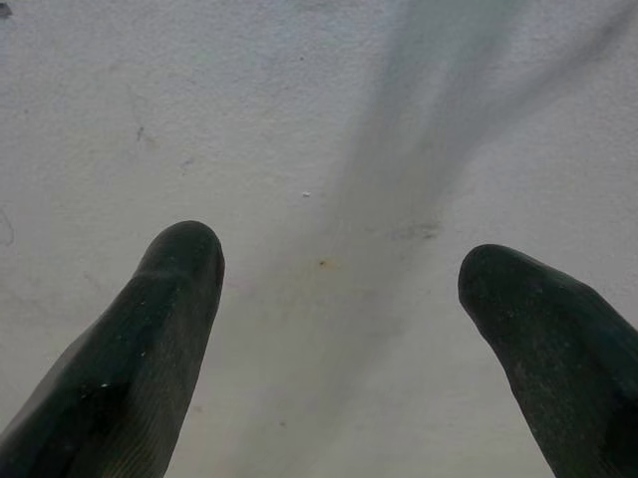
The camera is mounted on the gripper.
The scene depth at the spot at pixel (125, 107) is 225mm.
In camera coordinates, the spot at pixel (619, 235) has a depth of 256mm.
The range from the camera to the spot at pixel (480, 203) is 250mm.
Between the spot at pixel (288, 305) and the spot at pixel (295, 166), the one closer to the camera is the spot at pixel (295, 166).
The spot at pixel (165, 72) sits 212mm from the camera.
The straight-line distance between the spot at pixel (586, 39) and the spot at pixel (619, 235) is 130mm.
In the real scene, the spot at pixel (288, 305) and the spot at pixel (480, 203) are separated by 159mm, point to point.
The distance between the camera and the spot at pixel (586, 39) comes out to 191mm.
